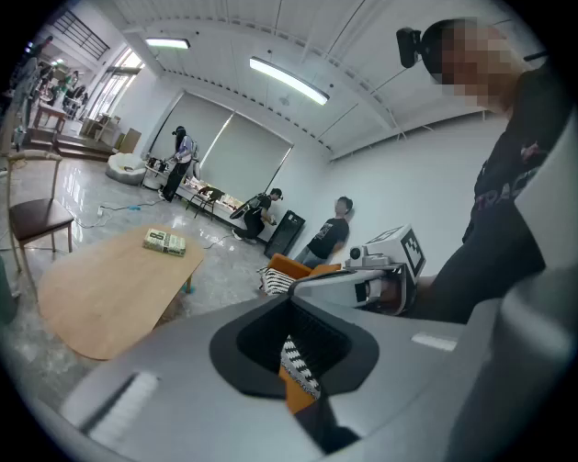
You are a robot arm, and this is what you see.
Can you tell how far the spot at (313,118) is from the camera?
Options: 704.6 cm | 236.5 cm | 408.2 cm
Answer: 236.5 cm
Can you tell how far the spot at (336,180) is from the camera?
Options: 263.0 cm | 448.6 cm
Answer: 263.0 cm
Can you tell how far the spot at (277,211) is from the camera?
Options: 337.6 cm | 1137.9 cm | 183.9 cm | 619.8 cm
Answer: 337.6 cm
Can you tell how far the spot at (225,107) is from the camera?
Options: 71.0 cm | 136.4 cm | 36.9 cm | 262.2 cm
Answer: 262.2 cm
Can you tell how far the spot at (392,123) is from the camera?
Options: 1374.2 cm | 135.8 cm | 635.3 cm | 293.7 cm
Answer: 135.8 cm
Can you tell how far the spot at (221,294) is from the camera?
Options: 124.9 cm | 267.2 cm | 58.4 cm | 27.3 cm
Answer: 124.9 cm
